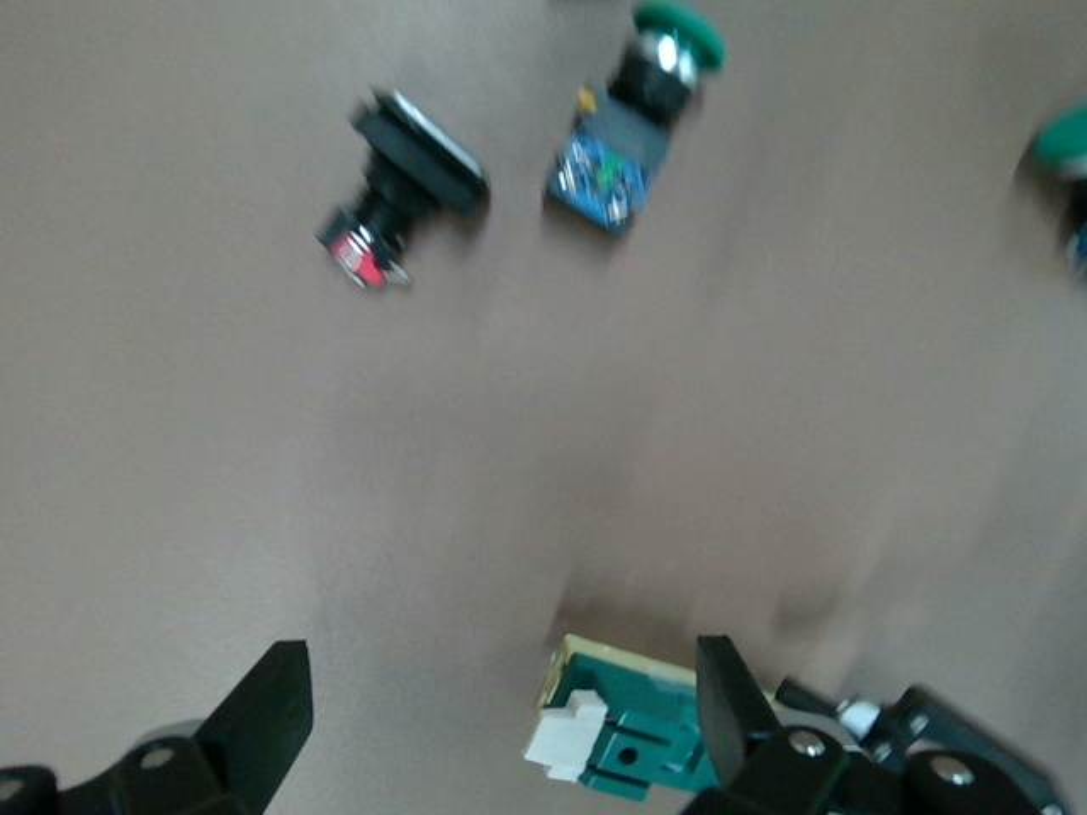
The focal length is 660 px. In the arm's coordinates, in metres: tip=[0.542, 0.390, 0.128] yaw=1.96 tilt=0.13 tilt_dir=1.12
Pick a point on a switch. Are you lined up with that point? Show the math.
Switch: pixel (637, 746)
Going straight down, the gripper lands at: (493, 483)
Error right in the image: about 0.055 m
Error up in the image: about -0.103 m
Image right, in the arm's axes = (cos(yaw), sin(yaw)) = (cos(1.96), sin(1.96)) = (-0.379, 0.925)
Image up, in the arm's axes = (-sin(yaw), cos(yaw)) = (-0.925, -0.379)
Move = error right * image right + error up * image up = 0.055 * (-0.379, 0.925) + (-0.103) * (-0.925, -0.379) = (0.074, 0.090) m
New position = tip + move = (0.542, 0.390) + (0.074, 0.090) = (0.616, 0.480) m
Distance to move = sqrt(0.074^2 + 0.090^2) = 0.117 m
Lined up (within 0.02 m)? 0.117 >= 0.02, so no
